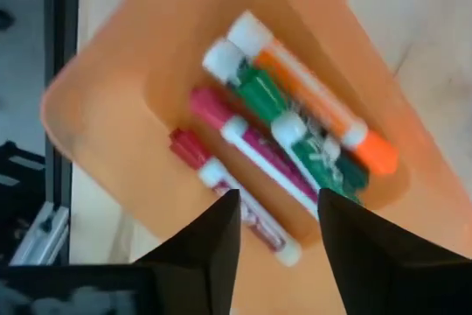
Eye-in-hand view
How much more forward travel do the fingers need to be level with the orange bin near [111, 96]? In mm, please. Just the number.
85

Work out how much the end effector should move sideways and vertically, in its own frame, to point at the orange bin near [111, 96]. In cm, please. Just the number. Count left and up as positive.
(+10.4, +2.8)

